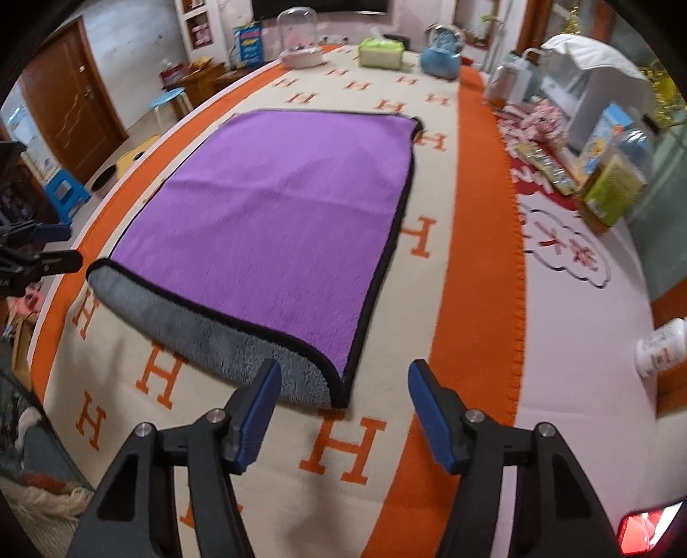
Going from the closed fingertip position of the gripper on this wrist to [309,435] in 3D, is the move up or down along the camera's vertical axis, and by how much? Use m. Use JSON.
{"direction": "down", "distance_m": 0.054}

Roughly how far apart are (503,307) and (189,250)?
278mm

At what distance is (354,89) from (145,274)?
439mm

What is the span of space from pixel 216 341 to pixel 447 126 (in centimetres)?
39.5

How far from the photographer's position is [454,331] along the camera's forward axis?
0.18 metres

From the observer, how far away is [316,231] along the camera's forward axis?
21.2 cm

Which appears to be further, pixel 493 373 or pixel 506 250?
pixel 506 250

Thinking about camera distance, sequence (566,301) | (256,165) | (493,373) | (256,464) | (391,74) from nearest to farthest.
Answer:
(256,464) < (493,373) < (566,301) < (256,165) < (391,74)

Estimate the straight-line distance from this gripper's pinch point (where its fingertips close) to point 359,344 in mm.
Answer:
45

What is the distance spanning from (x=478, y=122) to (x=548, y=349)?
0.37 m

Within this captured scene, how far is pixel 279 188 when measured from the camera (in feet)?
0.77

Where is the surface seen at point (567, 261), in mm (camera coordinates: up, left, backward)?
(37, -245, -211)

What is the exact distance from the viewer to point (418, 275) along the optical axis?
0.20 m

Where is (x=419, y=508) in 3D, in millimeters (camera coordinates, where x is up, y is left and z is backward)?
(-141, -49, -126)

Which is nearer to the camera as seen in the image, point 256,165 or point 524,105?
point 256,165

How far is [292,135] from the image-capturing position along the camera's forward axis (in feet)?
0.92

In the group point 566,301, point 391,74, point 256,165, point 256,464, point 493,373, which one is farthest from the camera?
point 391,74

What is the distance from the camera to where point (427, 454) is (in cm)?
14.3

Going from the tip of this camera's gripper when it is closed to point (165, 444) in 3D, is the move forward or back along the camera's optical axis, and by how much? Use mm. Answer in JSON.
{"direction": "back", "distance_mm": 67}

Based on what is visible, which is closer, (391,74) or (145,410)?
(145,410)

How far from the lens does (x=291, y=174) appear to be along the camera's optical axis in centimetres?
24.4

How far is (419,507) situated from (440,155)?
35.0cm

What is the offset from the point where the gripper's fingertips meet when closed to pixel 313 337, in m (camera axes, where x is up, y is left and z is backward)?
(0.008, 0.023, -0.046)

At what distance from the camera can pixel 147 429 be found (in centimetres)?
6.1

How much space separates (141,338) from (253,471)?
0.14 metres

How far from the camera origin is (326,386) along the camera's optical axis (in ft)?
0.48

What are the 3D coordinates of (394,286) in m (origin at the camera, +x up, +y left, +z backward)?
(0.006, -0.037, -0.195)
